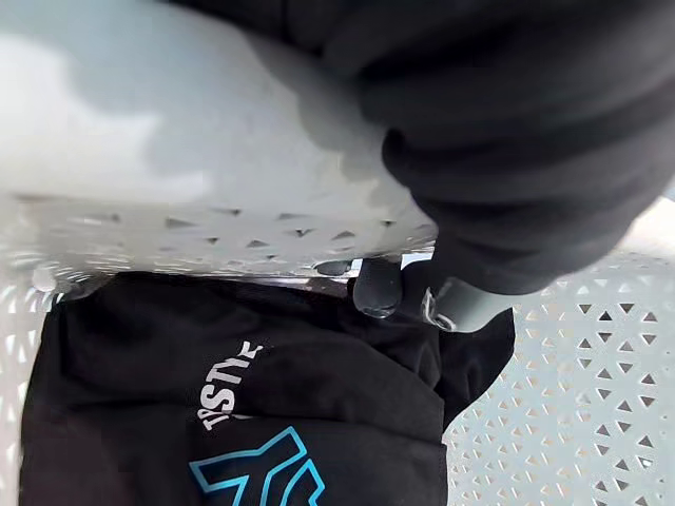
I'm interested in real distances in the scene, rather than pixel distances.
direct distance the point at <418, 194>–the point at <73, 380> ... 20.2 cm
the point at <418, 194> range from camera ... 6.3 cm
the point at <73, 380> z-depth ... 16.7 cm
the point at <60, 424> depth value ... 15.6 cm
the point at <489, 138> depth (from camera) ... 4.8 cm
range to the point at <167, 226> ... 8.3 cm
